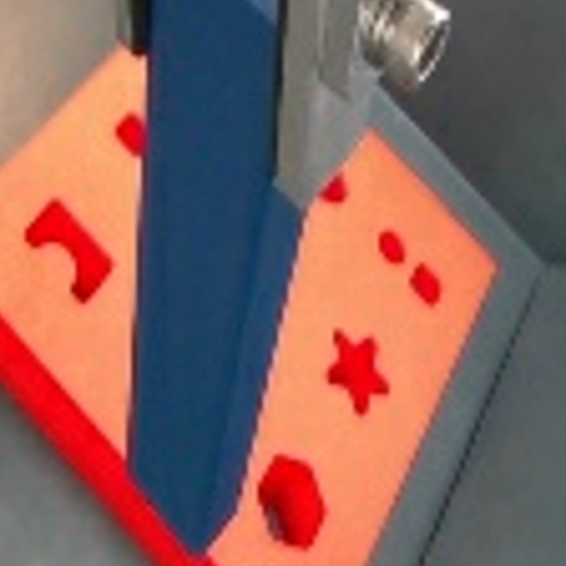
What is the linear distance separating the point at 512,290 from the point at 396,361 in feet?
0.527

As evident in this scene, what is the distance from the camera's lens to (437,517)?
1.544 ft

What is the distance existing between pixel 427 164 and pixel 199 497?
14.96 inches

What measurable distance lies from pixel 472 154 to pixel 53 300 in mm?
329

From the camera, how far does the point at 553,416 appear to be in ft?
1.588

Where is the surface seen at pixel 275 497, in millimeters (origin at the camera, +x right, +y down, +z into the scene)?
(-5, 83, 415)

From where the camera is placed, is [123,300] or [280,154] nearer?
[280,154]

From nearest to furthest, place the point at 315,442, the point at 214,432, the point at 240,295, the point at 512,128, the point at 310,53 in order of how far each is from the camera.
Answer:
the point at 310,53 → the point at 240,295 → the point at 214,432 → the point at 315,442 → the point at 512,128

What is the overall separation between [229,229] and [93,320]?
225mm

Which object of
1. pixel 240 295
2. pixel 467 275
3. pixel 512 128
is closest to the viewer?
pixel 240 295

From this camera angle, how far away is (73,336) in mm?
364

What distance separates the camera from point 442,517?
0.463 metres

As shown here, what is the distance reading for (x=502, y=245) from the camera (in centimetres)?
57.3

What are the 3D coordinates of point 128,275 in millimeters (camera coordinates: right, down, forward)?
(-77, -3, 388)

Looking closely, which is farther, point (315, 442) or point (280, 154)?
point (315, 442)

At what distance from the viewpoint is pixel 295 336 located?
416 mm

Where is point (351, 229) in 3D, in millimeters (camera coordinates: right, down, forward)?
(38, -23, 457)

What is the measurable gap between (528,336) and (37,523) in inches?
12.87

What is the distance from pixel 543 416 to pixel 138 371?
0.334 meters

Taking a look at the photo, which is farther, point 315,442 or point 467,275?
point 467,275

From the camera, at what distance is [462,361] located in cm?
52.1

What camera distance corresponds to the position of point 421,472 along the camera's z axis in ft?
1.564

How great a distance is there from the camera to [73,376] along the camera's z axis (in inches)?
14.05
